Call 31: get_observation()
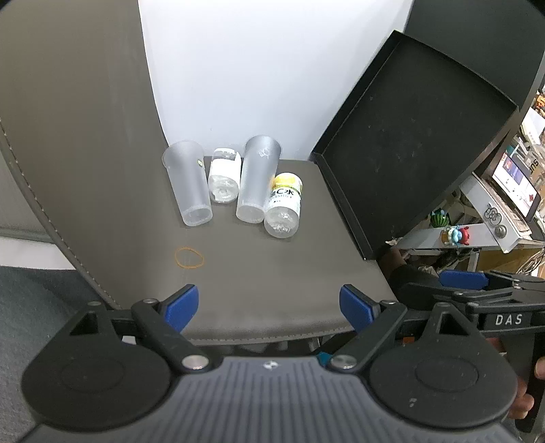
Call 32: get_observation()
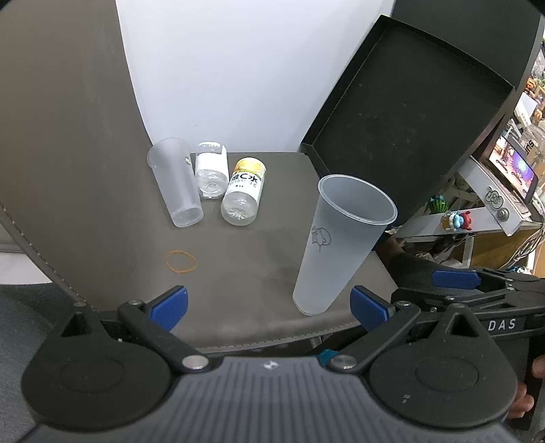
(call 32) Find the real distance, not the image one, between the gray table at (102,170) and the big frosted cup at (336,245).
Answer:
Roughly 27.1 centimetres
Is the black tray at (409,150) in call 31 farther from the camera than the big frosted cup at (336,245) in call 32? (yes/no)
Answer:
Yes
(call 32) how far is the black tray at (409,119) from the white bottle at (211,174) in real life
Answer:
Roughly 37.7 centimetres
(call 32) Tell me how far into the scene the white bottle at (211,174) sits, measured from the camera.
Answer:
Roughly 42.3 centimetres
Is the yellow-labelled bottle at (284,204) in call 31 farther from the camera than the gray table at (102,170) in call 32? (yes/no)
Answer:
Yes
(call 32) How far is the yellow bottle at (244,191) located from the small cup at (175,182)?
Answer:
Roughly 11.2 centimetres
